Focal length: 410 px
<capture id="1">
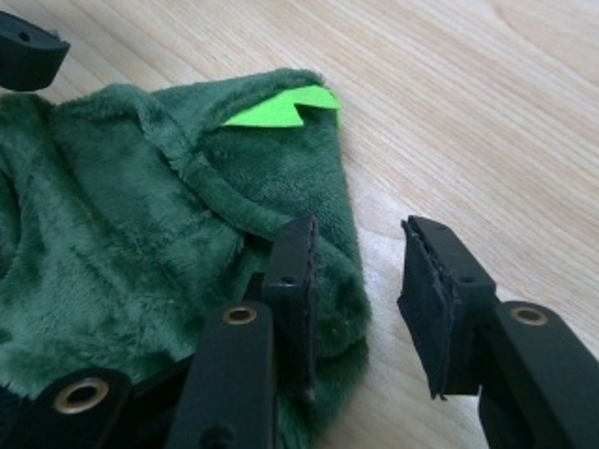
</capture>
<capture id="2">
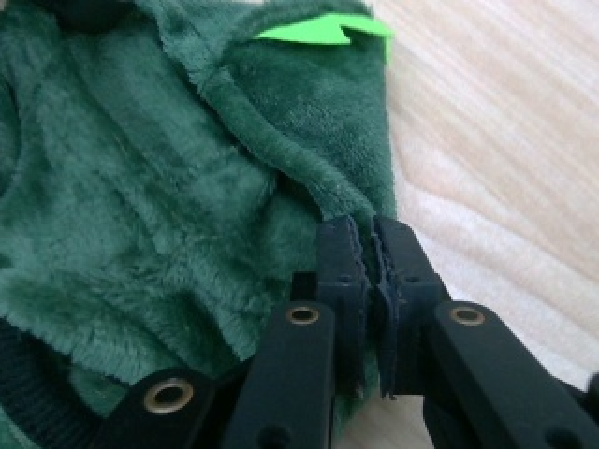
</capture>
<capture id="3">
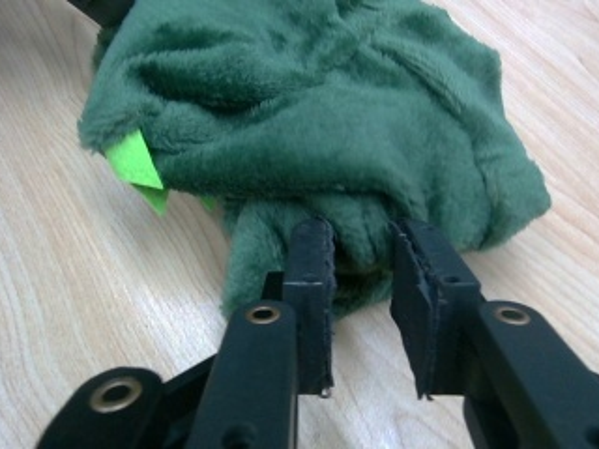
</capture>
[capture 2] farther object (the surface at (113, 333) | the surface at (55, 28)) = surface at (55, 28)
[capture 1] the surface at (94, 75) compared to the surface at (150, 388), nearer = surface at (150, 388)
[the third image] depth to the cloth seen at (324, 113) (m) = 0.097
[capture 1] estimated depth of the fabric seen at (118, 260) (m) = 0.127
